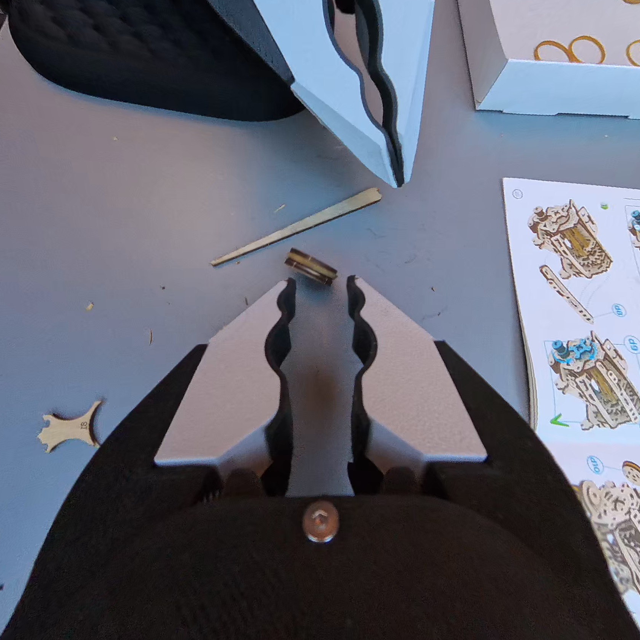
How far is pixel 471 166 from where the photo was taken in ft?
0.61

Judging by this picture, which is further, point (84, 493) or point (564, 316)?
point (564, 316)

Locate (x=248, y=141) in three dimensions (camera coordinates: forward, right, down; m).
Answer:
(0.180, -0.043, -0.108)

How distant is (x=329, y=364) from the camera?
0.523ft

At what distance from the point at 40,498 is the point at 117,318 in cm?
8.4

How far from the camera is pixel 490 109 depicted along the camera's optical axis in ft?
0.63

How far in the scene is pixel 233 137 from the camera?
0.592 feet

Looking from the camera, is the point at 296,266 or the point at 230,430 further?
the point at 296,266

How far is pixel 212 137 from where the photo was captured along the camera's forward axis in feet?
0.59

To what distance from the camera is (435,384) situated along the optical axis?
8.0 centimetres

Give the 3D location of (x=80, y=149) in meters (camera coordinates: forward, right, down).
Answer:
(0.173, -0.136, -0.098)

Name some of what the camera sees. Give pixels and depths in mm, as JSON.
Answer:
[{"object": "wheel", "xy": [310, 266], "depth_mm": 149}, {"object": "small star-shaped wooden offcut", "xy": [70, 427], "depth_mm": 144}]

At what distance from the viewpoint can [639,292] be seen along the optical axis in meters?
0.17

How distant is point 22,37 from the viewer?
166 millimetres

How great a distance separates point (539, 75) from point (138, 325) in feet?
0.87

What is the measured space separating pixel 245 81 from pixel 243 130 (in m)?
0.02

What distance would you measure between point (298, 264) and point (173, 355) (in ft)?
0.25

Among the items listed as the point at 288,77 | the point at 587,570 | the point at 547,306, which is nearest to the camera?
the point at 587,570
